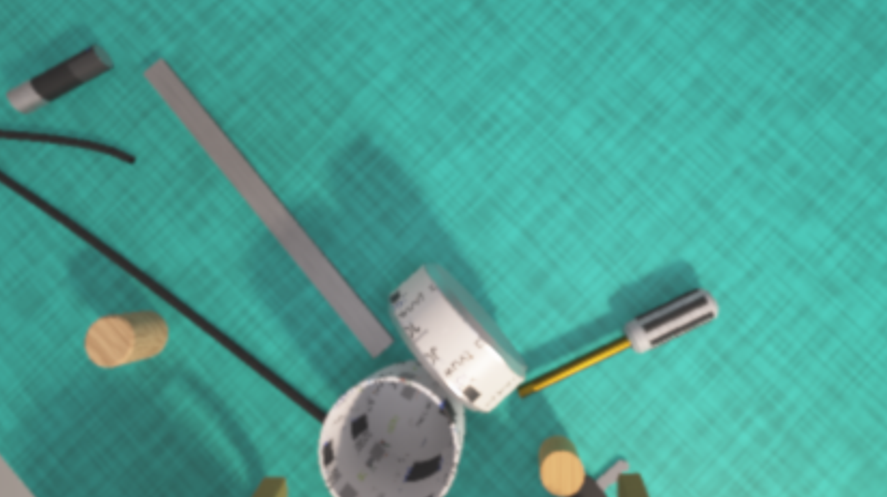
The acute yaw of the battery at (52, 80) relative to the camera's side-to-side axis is 29 degrees.
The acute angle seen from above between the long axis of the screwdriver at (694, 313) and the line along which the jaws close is 24 degrees.
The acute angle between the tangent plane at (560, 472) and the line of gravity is 90 degrees.
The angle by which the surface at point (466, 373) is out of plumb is 67 degrees.
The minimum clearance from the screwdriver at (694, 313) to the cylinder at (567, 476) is 3.0 cm.
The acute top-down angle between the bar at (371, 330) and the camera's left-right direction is 49 degrees.
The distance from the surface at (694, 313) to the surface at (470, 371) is 14.6 cm.
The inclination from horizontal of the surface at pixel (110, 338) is 0 degrees.
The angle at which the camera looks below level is 83 degrees.
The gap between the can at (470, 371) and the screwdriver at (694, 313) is 1.5 cm.
